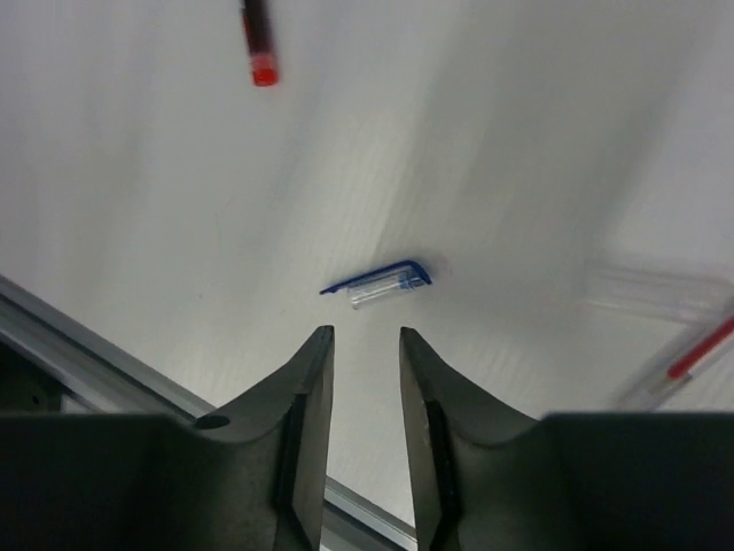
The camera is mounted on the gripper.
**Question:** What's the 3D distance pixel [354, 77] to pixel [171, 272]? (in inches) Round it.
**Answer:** 5 in

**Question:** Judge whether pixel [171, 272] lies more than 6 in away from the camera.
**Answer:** Yes

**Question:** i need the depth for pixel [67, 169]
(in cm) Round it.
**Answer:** 24 cm

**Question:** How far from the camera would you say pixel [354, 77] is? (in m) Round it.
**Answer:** 0.17 m

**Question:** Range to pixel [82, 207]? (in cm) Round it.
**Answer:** 25 cm

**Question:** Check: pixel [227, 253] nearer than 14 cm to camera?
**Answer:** No

